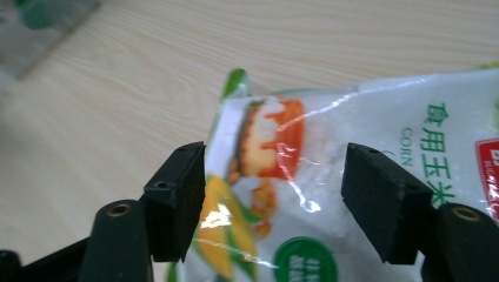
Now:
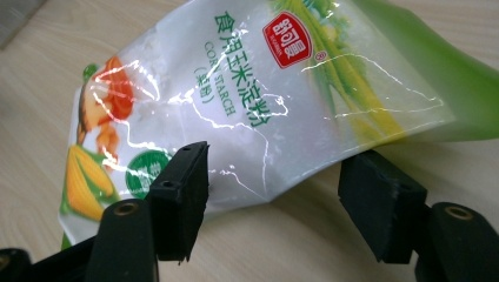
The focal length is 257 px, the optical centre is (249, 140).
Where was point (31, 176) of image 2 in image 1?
[47, 221]
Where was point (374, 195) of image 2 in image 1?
on the gripper
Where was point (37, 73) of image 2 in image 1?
[56, 108]
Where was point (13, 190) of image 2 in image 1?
[26, 235]
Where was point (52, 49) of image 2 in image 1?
[73, 85]
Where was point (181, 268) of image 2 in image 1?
out of view
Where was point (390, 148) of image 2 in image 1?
hidden
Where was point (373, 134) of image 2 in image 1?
hidden
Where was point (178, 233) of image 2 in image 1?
on the gripper
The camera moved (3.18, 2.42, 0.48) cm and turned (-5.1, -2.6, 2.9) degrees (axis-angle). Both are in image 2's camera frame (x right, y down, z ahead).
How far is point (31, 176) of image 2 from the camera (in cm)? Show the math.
Same point in image 1: (47, 221)
Lens distortion: small
Without the rotation = (47, 221) rotated by (5.1, 2.6, -2.9) degrees = (73, 203)
Disparity in x = 73 - 31 = 42 px
Pixels from centre = 73 - 249 = -176 px
Depth = (focal length × move right - pixels from centre × move ahead) / disparity = (257 × 3.18 - (-176) × 0.48) / 42 = (817.26 - (-84.48)) / 42 = 901.74 / 42 = 21.5 cm
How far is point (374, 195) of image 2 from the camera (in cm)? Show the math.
Same point in image 1: it moves with the camera, so can't triangulate
Depth by eye ≈ 7.5 cm
